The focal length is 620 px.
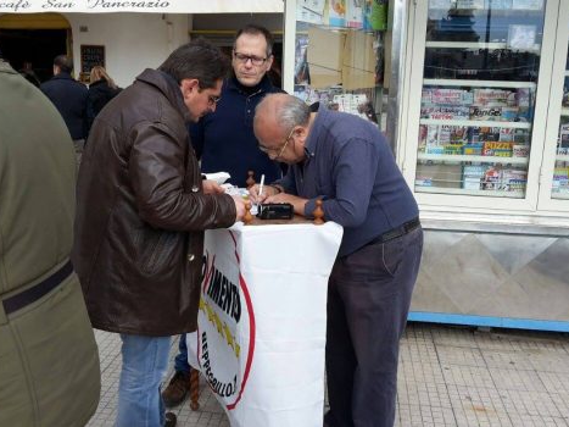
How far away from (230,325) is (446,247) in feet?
5.52

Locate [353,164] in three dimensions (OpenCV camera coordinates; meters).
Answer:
(0.24, -0.17, 2.12)

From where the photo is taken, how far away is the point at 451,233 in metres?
3.52

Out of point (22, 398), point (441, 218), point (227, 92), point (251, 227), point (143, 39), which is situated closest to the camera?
point (22, 398)

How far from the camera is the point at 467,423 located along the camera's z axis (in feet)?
9.35

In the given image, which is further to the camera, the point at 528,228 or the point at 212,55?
the point at 528,228

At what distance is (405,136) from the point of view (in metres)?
3.80

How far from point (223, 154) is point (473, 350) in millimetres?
1815

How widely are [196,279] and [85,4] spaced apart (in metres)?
4.96

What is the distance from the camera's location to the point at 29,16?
850cm

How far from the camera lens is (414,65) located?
12.2 feet

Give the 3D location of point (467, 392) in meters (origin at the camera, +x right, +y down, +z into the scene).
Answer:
(0.90, 0.88, 3.12)

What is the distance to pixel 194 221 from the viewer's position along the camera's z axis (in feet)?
6.39

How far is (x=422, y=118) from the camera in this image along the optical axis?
12.5 feet

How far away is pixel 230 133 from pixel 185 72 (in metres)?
0.93

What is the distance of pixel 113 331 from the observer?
2.05m

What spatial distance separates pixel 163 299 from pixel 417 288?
1.93m

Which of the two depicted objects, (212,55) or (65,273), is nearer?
(65,273)

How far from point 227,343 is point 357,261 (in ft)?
1.92

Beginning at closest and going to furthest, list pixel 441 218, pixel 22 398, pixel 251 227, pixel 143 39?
pixel 22 398 < pixel 251 227 < pixel 441 218 < pixel 143 39

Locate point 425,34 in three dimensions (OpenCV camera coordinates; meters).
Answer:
(0.83, -1.05, 3.67)

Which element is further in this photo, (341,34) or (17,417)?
(341,34)

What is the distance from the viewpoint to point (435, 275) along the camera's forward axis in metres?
3.56
